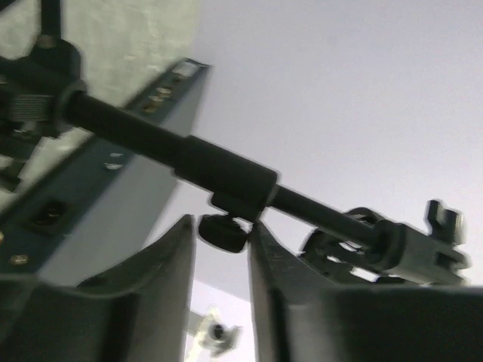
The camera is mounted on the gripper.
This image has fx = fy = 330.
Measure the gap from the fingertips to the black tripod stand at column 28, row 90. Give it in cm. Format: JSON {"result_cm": 9.1}
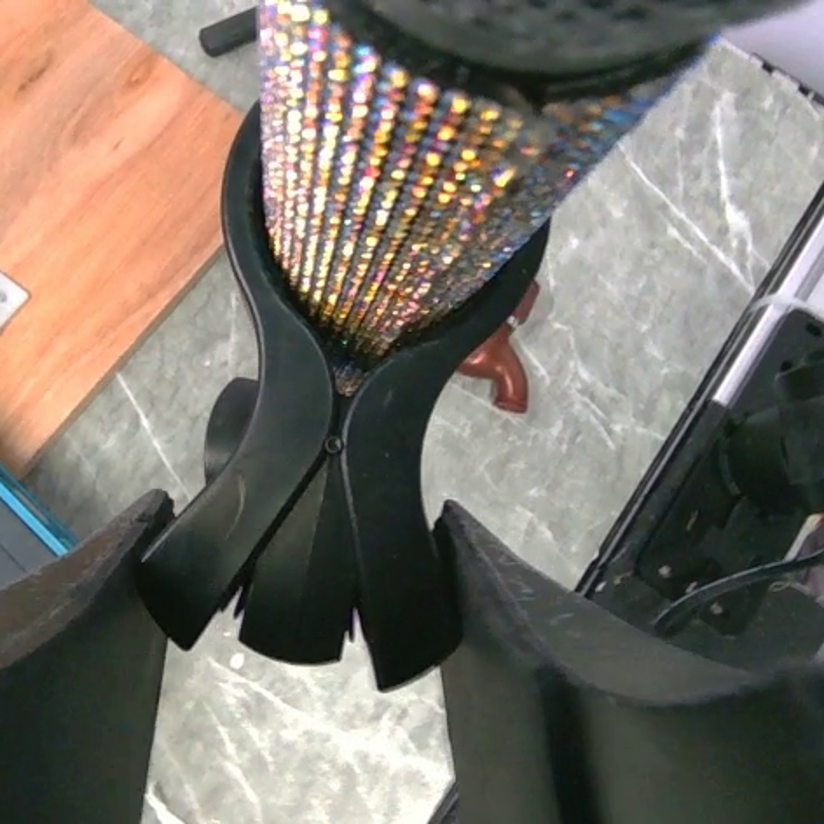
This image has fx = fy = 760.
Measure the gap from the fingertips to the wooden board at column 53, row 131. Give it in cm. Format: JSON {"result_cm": 40.6}
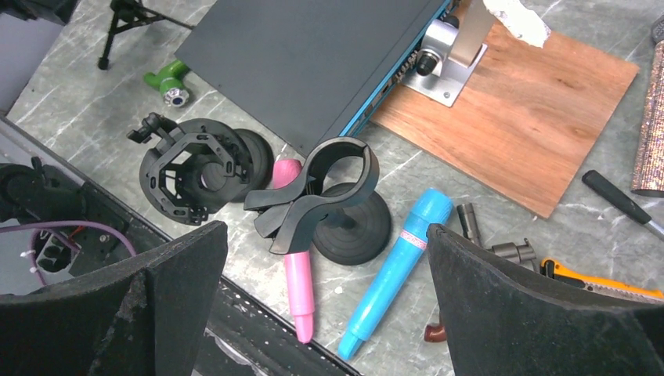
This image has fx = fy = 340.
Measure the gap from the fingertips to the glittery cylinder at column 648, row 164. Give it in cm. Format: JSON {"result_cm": 42.6}
